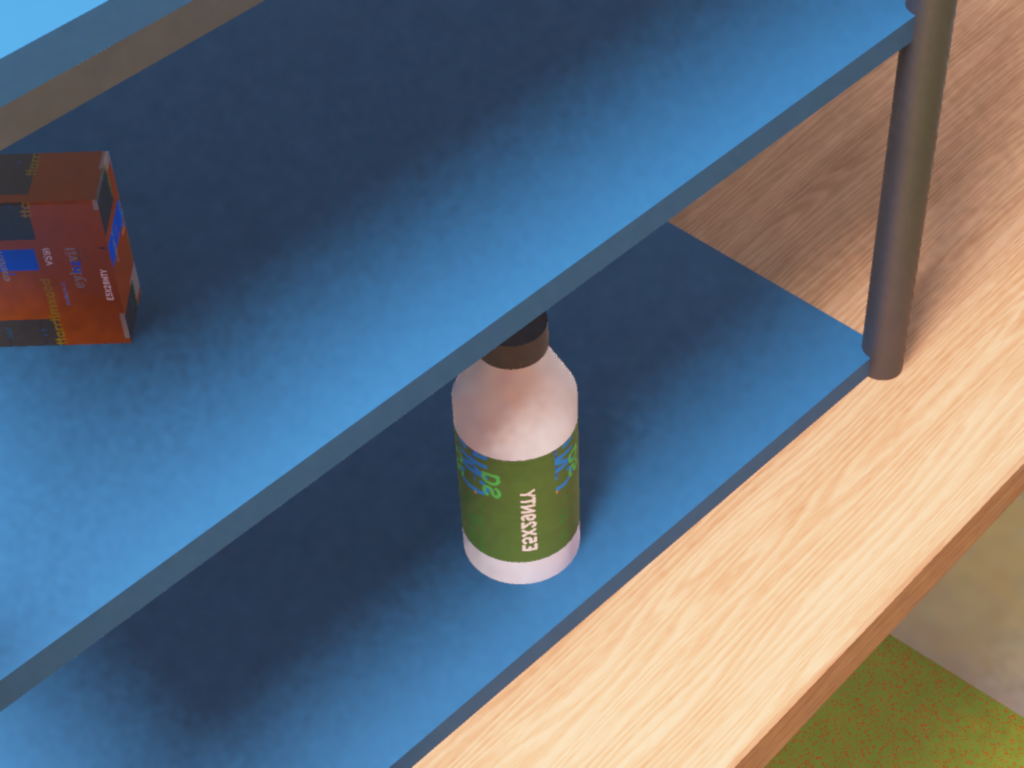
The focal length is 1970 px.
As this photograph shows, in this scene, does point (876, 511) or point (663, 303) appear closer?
point (876, 511)

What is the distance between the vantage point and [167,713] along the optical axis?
0.831m

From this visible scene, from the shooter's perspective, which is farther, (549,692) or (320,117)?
(549,692)

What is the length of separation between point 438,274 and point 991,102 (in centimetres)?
51.8

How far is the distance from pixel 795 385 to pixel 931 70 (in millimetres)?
182

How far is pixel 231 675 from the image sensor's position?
844 mm

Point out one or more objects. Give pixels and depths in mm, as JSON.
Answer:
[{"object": "bottle", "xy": [518, 459], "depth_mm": 815}]

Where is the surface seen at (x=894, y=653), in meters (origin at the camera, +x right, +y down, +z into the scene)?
(0.344, 0.242, 1.768)

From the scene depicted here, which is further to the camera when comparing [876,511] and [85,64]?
[85,64]

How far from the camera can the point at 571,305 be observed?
3.276 ft

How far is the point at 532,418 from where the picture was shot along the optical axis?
2.638ft

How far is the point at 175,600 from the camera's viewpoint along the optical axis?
874 millimetres

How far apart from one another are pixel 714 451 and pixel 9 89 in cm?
50.1

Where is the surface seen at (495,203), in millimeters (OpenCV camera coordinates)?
(-6, -68, 746)

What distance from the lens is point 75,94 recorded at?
59.23 inches

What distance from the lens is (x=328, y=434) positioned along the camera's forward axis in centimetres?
66.5

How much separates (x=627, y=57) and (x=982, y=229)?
318 mm

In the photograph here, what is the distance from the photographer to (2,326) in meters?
0.692
